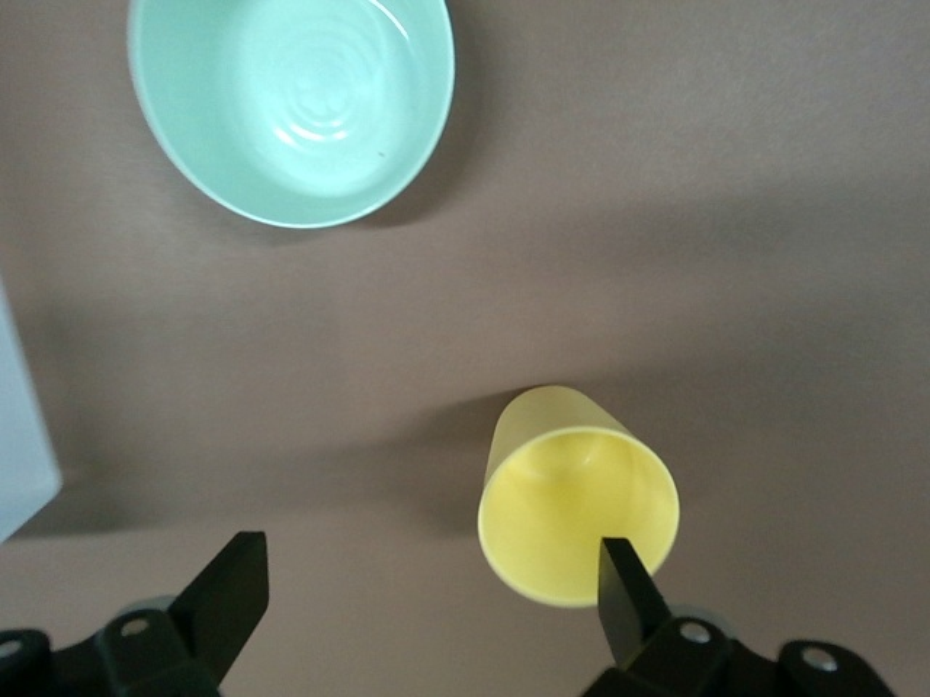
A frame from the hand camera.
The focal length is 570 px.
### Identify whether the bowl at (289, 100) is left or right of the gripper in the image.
left

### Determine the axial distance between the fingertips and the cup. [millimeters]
100

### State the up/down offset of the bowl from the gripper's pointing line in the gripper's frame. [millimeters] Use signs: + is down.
-168

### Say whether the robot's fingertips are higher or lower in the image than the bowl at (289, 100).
lower

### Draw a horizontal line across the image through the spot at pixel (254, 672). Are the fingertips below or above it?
above

